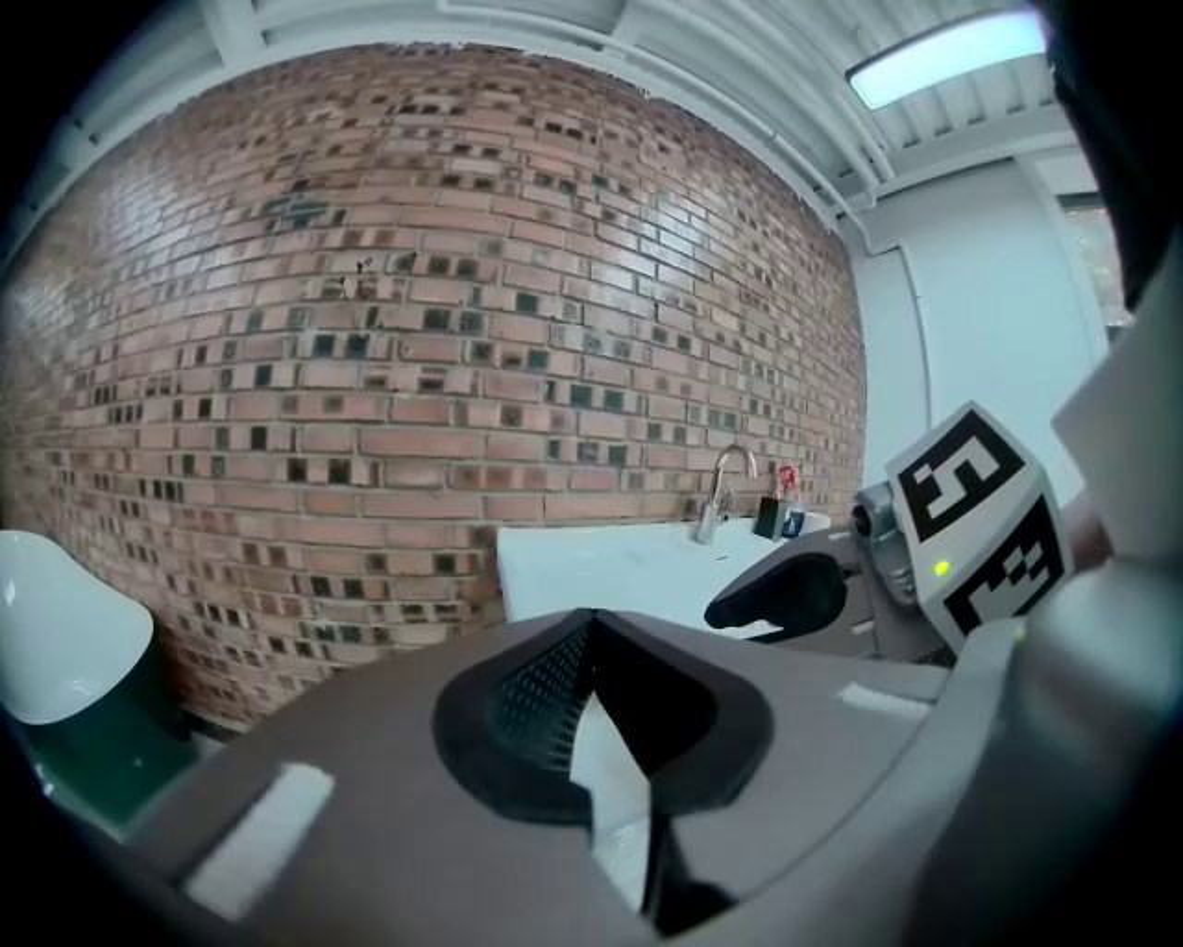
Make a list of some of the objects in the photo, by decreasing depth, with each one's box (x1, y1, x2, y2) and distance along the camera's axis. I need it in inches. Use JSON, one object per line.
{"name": "chrome faucet", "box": [693, 444, 758, 546], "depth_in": 26.1}
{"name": "white sink", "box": [497, 518, 786, 638], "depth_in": 20.8}

